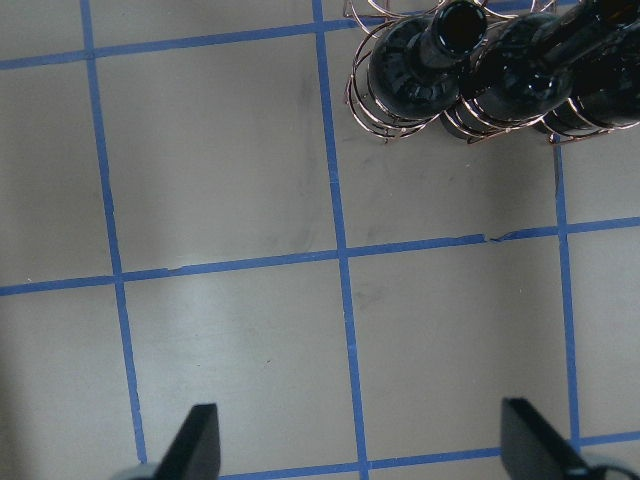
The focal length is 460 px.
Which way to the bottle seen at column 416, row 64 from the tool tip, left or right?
Right
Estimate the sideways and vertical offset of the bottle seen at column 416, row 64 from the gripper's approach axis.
4.8 centimetres to the right, 15.8 centimetres up
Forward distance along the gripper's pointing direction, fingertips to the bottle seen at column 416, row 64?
15.1 centimetres
